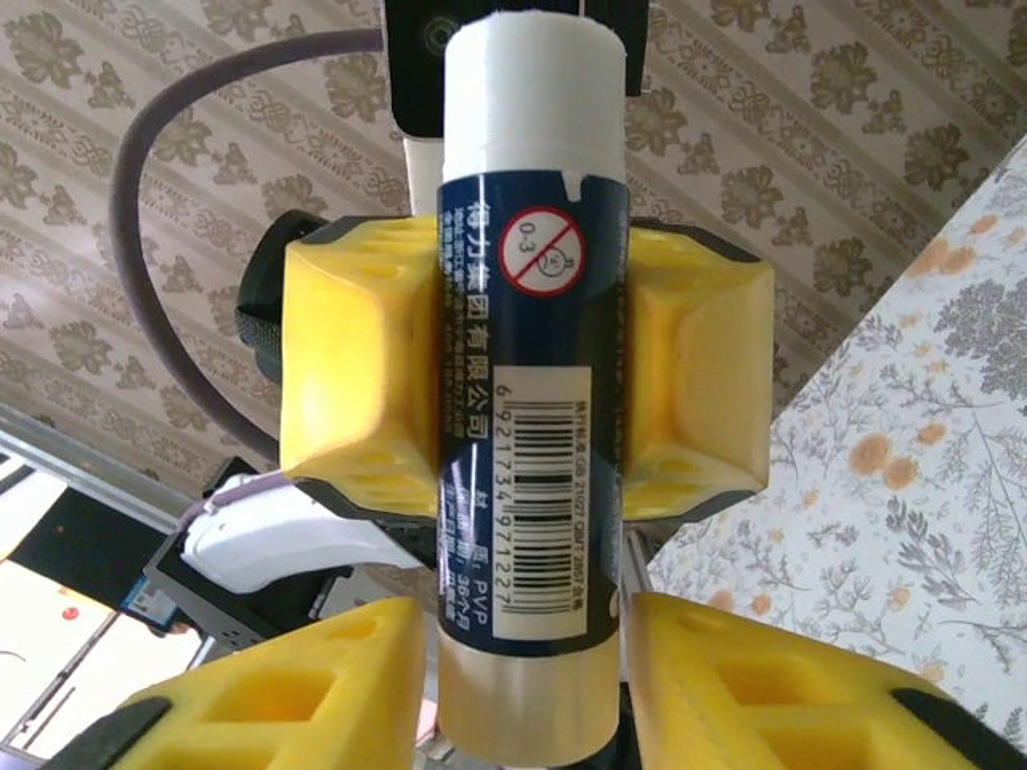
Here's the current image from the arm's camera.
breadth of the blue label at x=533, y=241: 22mm
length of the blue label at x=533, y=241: 57mm
